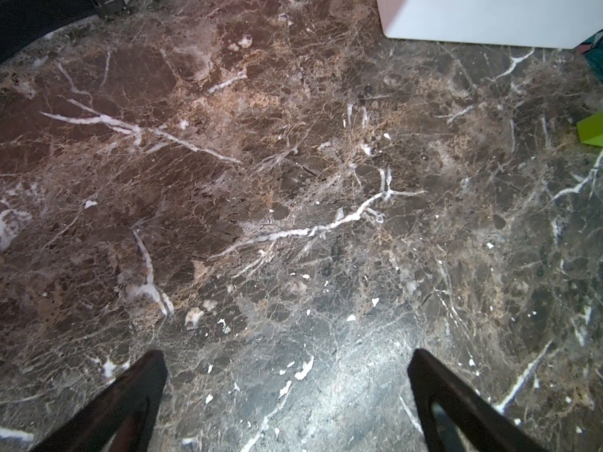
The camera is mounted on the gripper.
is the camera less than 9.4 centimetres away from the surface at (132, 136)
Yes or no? no
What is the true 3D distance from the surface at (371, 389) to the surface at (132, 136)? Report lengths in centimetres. about 29.9 centimetres
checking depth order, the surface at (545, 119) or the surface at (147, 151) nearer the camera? the surface at (147, 151)
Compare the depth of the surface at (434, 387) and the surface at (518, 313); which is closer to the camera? the surface at (434, 387)
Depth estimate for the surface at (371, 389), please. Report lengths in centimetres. about 23.3 centimetres
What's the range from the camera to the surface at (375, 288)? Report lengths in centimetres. about 25.0 centimetres
